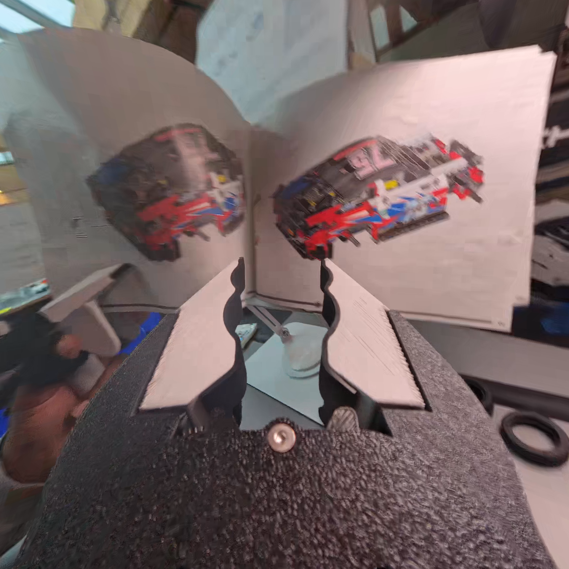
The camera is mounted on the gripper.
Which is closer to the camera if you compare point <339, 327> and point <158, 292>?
Point <339, 327>.
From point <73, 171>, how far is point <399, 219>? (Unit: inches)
About 10.0 inches.
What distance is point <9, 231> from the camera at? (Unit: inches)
About 71.5 inches.
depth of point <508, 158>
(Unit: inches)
About 6.6 inches.
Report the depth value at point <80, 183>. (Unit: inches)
About 7.1 inches.
